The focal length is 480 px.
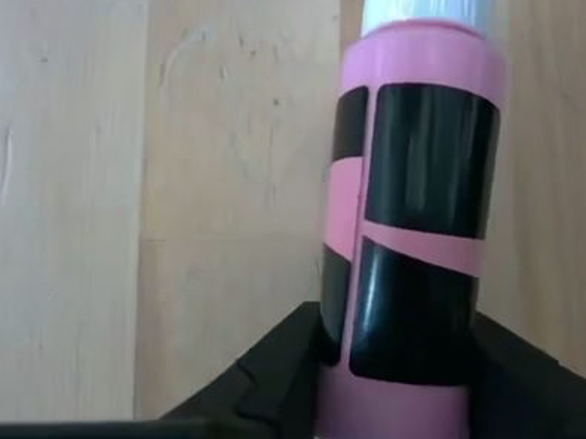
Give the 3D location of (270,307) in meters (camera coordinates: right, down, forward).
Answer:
(-0.005, 0.020, 0.110)

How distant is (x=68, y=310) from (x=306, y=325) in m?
0.06

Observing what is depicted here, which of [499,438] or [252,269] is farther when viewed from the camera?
[252,269]

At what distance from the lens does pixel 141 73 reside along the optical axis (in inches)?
4.57

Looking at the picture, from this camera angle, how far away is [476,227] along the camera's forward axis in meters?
0.09

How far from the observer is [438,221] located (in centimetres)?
8.2

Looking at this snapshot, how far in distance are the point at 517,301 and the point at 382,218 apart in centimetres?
5.1

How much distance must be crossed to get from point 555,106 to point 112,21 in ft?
0.36

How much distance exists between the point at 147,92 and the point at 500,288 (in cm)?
9.5

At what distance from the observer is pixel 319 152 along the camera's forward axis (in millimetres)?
115

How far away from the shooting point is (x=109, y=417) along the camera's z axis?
107 mm

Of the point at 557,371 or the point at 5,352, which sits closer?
the point at 557,371

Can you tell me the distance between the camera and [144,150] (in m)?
0.11

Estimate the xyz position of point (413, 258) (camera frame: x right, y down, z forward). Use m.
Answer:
(0.021, 0.007, 0.081)

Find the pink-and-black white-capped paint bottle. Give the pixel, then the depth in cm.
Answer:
(414,236), 8.1 cm

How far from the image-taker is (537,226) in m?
0.11

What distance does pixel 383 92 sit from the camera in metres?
0.08
